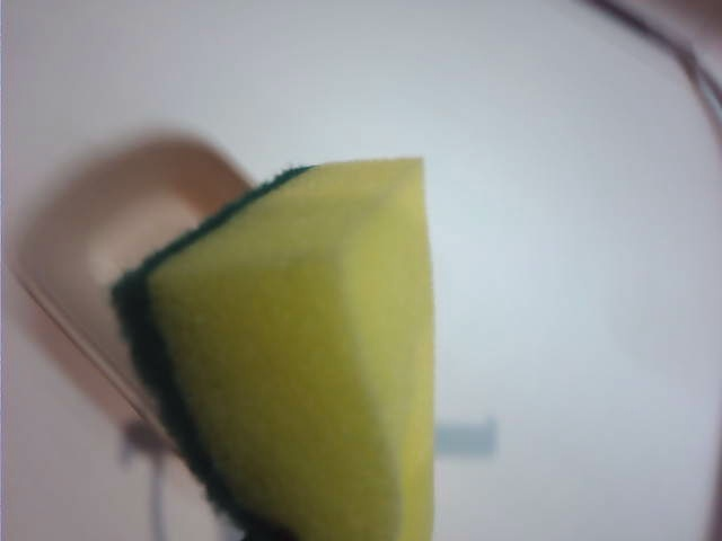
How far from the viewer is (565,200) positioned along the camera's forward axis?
33.3 centimetres

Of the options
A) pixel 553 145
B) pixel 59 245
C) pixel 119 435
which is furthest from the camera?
pixel 553 145

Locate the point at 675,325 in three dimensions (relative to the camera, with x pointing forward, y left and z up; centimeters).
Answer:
(31.2, -18.6, -3.4)

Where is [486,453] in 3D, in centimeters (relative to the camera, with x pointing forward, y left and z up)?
(28.5, -6.6, -10.3)

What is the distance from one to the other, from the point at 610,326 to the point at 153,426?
0.269 metres

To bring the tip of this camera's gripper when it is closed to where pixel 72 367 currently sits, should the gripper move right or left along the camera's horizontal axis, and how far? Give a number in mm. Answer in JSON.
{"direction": "left", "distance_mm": 155}

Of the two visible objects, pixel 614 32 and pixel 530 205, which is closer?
pixel 530 205

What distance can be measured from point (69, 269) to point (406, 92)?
24.3cm

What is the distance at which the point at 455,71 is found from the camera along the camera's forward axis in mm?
363

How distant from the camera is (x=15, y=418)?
0.277 meters

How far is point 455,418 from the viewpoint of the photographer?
0.290m

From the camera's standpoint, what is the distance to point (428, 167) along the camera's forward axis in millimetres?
338

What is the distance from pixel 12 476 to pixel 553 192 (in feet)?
1.154

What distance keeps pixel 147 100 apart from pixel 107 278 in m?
0.128

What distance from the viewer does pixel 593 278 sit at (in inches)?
12.52

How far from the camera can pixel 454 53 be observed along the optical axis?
0.368 meters

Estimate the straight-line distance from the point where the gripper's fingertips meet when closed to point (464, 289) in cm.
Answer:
22.8

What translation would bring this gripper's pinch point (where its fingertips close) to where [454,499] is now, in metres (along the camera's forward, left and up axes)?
(0.182, -0.056, -0.088)

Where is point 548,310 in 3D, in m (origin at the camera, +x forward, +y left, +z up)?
(0.311, -0.110, -0.025)

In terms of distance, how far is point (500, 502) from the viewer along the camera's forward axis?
0.916 feet

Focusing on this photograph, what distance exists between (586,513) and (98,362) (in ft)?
0.923

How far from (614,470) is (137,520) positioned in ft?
0.845

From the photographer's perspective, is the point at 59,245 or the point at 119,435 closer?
the point at 119,435

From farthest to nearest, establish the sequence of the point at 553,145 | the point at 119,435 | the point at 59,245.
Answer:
the point at 553,145, the point at 59,245, the point at 119,435

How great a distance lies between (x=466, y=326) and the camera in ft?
1.002

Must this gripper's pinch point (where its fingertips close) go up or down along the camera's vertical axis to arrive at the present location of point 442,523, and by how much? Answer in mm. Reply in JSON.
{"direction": "down", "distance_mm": 99}

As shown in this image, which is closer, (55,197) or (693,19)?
(55,197)
